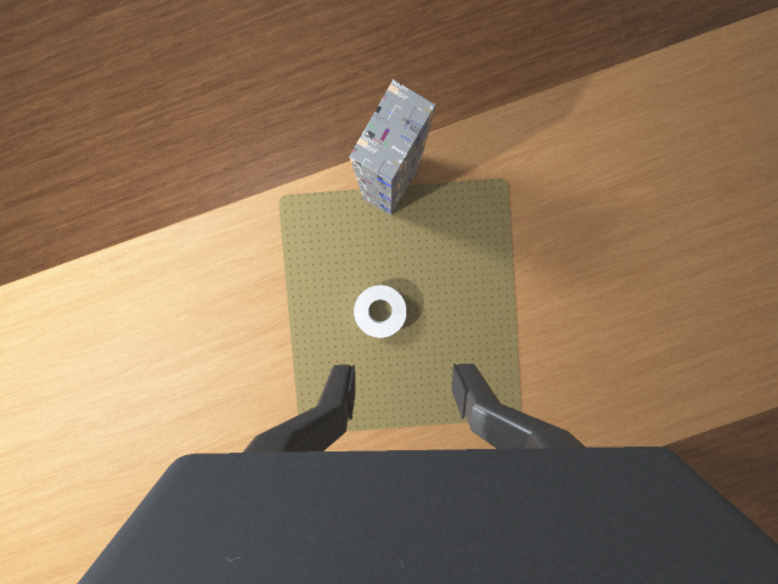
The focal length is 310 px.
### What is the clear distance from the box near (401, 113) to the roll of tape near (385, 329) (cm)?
9.5 cm

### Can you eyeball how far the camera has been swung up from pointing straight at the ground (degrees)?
3°

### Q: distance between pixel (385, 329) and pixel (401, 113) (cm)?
24.7 cm

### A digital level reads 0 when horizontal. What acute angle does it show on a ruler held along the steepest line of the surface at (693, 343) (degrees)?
0°

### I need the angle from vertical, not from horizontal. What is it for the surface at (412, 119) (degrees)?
90°

